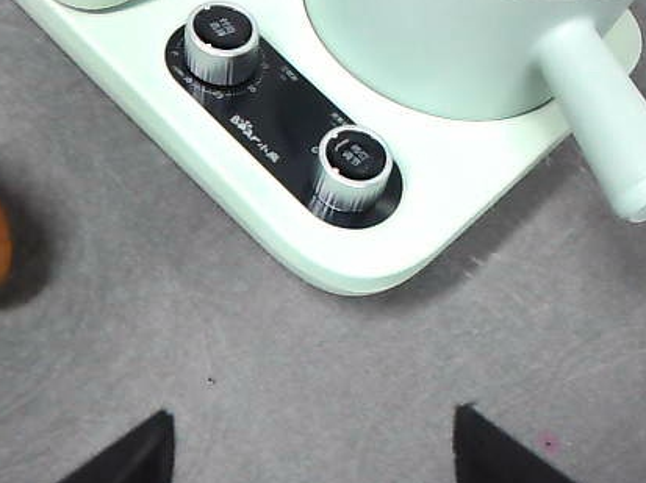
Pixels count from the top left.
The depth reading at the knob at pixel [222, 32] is 31.4 cm.
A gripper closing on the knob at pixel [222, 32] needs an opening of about 3.2 cm.
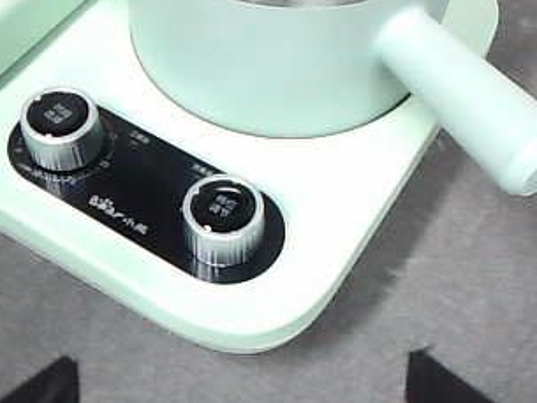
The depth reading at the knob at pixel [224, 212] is 31.7 cm.
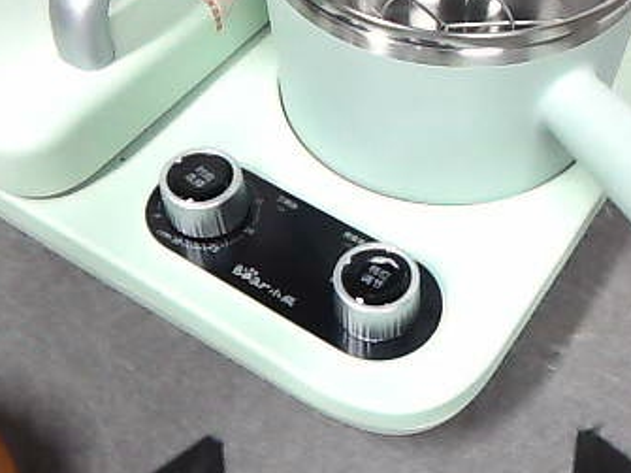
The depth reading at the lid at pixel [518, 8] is 38.7 cm.
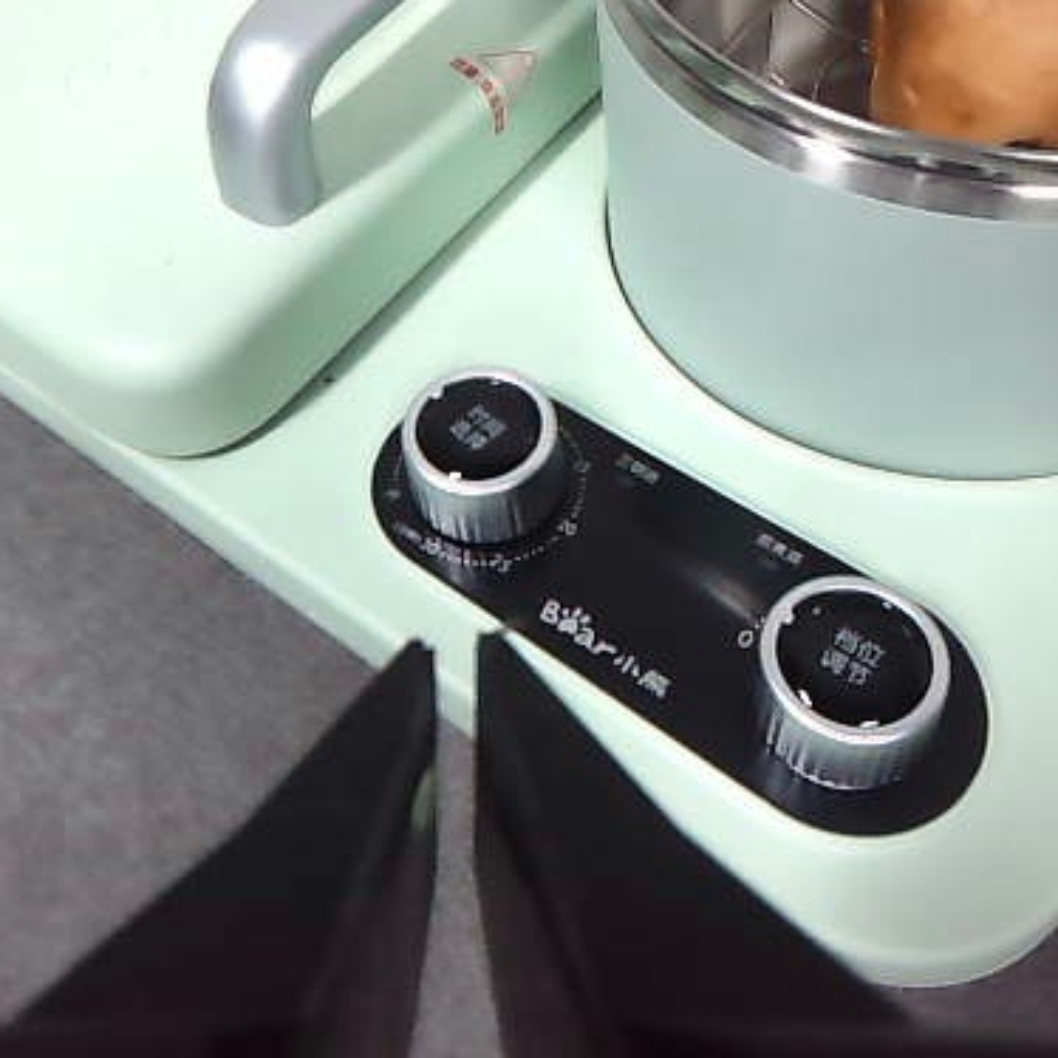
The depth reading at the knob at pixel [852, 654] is 22.9 cm.
